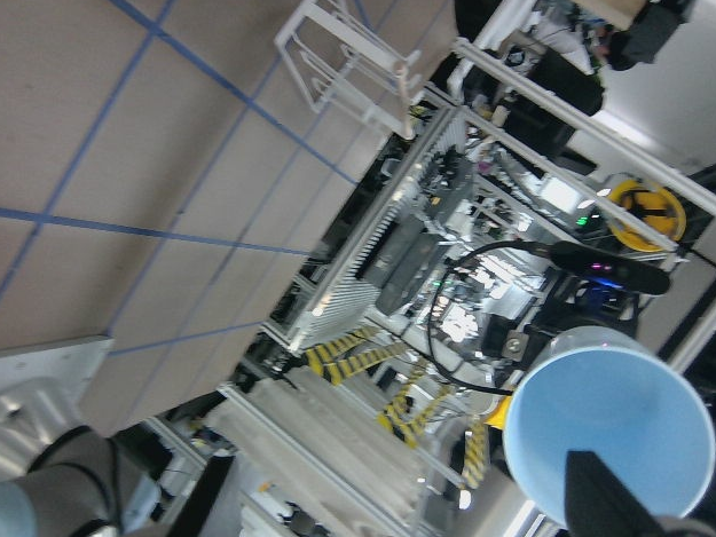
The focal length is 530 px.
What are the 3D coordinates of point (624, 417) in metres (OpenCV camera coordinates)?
(0.152, 0.085, 0.302)

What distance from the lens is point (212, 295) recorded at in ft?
3.672

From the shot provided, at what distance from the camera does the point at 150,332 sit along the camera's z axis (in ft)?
3.229

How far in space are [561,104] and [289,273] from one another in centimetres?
82.8

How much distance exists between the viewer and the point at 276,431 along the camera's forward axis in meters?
1.544

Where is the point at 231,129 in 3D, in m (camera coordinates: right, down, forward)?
(-0.185, -0.203, 0.782)

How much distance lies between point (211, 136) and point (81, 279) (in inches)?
10.30

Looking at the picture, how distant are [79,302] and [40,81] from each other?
0.356 m

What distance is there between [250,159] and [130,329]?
35.6 cm

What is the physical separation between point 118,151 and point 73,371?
38.0 cm

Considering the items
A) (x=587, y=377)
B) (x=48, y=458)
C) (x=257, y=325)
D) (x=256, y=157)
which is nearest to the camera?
(x=587, y=377)

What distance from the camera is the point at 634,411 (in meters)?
0.299

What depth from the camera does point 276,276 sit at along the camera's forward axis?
1395mm

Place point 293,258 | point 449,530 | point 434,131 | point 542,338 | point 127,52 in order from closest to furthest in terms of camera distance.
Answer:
1. point 542,338
2. point 127,52
3. point 449,530
4. point 293,258
5. point 434,131

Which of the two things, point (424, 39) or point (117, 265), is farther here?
point (424, 39)

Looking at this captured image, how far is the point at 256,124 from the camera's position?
82.8 centimetres

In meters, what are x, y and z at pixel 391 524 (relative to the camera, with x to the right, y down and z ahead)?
(0.091, 0.701, 1.443)

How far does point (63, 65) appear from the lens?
485mm

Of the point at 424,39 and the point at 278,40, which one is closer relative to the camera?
the point at 278,40

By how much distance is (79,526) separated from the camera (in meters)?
0.560

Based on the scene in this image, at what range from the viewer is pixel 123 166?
0.637 meters

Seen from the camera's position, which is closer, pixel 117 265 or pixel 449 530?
pixel 449 530

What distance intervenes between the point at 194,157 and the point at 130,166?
0.380ft
